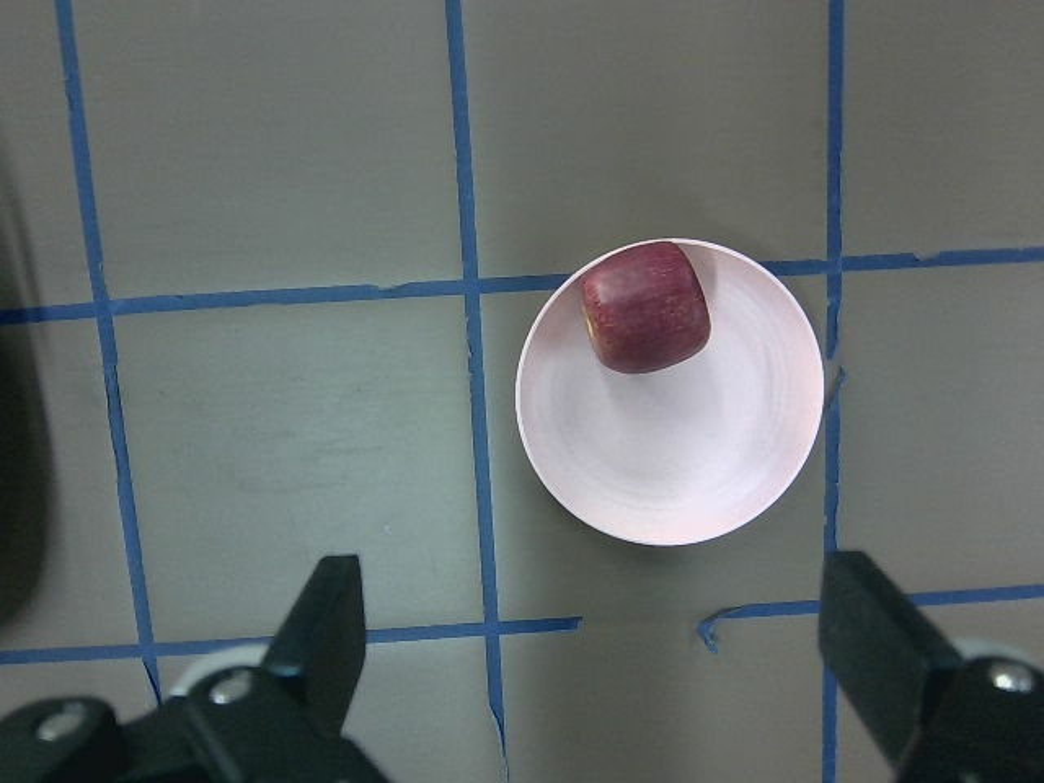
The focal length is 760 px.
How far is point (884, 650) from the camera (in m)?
0.12
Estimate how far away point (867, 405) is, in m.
0.52
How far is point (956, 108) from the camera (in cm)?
49.1
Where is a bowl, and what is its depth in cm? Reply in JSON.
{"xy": [664, 457], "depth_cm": 51.3}
